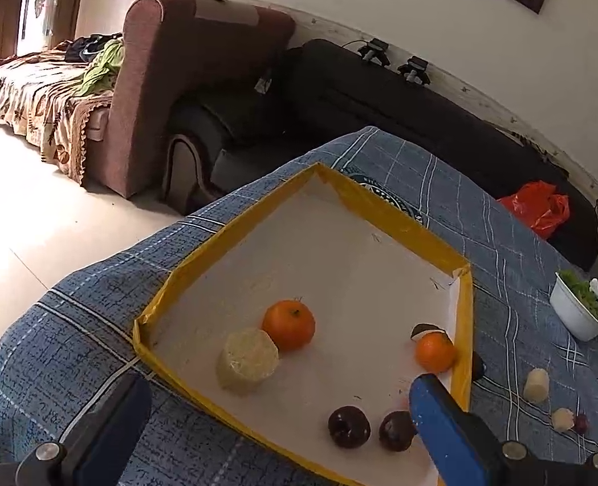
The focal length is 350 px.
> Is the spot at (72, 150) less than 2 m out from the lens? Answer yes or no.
Yes
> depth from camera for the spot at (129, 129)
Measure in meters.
1.25
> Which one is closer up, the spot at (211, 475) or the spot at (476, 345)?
spot at (211, 475)
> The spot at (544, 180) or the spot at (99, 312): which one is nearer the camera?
spot at (99, 312)
